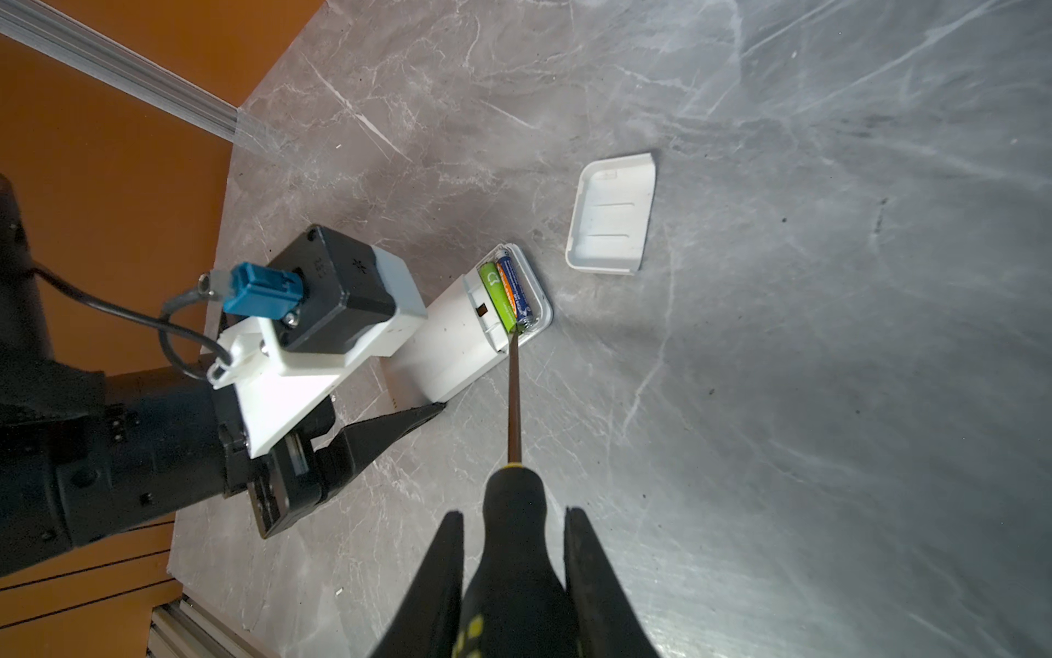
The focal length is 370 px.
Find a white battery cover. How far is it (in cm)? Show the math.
Pixel: (611, 214)
Endpoints: (575, 204), (649, 218)
Size in the image = √((649 - 575)² + (218 - 204)²) = 75 px
Actual size ≈ 4.0 cm
Distance = focal length · actual size / size in the image = 370 · 4.0 / 75 = 19.7 cm
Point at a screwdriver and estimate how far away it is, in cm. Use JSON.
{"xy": [515, 399], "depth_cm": 14.3}
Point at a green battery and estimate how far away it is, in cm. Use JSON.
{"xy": [495, 291], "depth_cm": 20.9}
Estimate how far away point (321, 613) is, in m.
0.29
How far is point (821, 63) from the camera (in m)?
0.15
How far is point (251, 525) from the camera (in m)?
0.38
